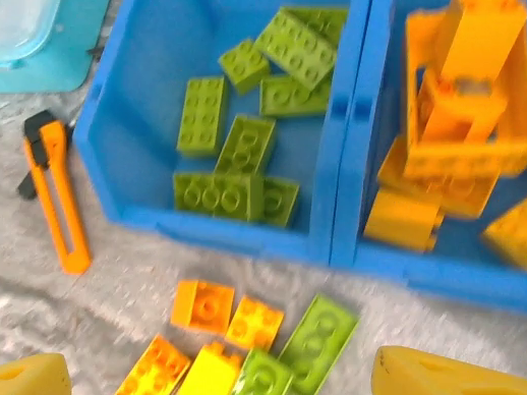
(1) You're looking through the wrist camera. How would you move to aim straight at the green lego near column 260, row 388?
Solution: right: 2.8cm, down: 13.4cm
(2) You're looking through the wrist camera. How would you move to aim straight at the blue bin near column 179, row 19?
Solution: left: 2.8cm, up: 8.0cm
(3) You're looking through the wrist camera. How would you move to aim straight at the olive-green lego near column 245, row 64?
Solution: right: 2.4cm, up: 4.8cm
(4) Give the along-axis distance from the fingertip plane to the blue bin near column 179, row 19.
Solution: about 26.4cm
(5) how far ahead along the gripper direction is the green lego near column 260, row 388
Solution: about 11.3cm
(6) Is the olive-green lego near column 245, row 64 still farther away than 40cm along the line the tool tip is pointing?
Solution: nope
